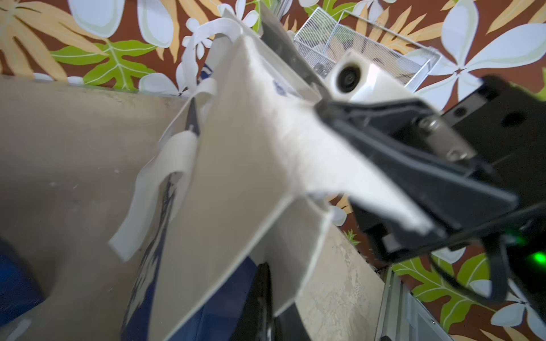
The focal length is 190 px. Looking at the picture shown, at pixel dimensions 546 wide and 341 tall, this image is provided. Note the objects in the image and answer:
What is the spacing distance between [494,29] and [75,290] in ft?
2.413

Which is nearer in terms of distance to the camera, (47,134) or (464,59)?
(47,134)

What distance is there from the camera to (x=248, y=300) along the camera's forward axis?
7.1 cm

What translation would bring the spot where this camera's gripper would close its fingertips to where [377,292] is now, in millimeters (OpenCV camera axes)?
(247, 223, 349)

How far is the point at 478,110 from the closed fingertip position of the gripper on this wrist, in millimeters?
134

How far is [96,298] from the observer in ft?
0.677

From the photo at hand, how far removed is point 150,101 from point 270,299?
1.807 feet

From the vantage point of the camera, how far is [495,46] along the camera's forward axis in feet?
1.170

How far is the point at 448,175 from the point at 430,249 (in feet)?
0.150

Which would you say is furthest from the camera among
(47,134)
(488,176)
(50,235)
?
(47,134)

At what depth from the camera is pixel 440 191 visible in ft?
0.243

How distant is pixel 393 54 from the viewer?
0.453 meters

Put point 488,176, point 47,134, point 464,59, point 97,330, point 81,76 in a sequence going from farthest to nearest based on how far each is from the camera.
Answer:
point 81,76 > point 464,59 > point 47,134 > point 97,330 > point 488,176

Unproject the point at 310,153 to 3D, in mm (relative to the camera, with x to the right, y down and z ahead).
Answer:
(12, -4, 59)

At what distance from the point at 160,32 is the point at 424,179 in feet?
1.944

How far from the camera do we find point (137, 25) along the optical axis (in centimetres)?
42.4

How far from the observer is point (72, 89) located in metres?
0.381

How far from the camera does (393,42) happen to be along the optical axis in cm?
45.1

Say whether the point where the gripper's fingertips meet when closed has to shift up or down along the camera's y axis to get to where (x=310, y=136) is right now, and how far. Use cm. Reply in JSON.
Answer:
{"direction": "up", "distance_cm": 6.0}

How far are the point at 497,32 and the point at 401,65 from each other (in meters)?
0.147

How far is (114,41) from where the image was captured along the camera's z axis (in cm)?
41.6

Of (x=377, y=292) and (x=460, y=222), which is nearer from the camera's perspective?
(x=460, y=222)

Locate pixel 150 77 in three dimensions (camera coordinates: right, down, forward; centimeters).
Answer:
(-32.4, -22.6, 51.4)

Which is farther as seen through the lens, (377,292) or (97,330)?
(377,292)

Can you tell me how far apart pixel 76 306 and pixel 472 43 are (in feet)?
2.353

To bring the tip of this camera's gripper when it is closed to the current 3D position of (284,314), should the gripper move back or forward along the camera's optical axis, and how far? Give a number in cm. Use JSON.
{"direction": "back", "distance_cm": 3.1}

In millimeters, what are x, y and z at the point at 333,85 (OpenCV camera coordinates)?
(53, -65, 163)
